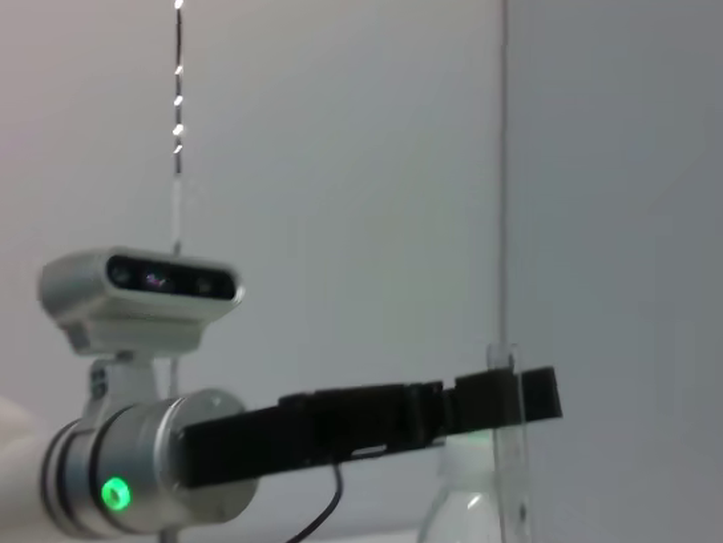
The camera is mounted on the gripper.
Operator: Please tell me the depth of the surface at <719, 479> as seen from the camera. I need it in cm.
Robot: 61.5 cm.
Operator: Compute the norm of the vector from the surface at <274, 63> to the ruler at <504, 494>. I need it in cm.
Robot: 57.2 cm.
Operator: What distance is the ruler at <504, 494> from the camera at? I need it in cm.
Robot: 39.2 cm.
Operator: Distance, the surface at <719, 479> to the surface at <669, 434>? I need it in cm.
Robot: 6.0 cm.
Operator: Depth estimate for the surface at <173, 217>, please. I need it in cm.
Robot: 80.3 cm.
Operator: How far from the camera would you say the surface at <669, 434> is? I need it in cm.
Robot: 66.6 cm.
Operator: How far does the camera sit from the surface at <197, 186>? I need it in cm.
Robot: 81.3 cm.
